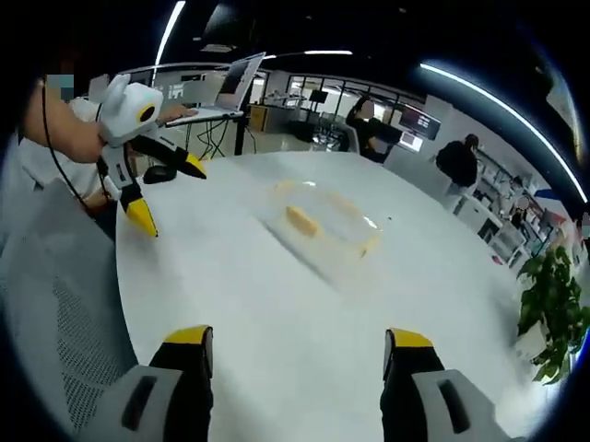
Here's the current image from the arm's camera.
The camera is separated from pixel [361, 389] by 16 cm.
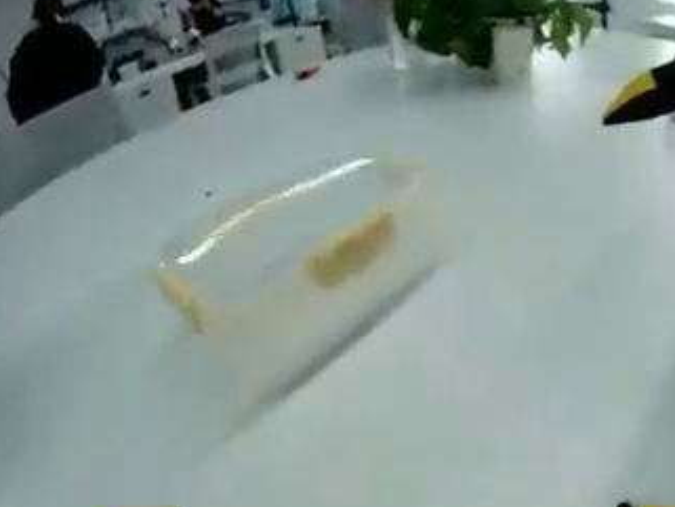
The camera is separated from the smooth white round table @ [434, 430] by 21 cm.
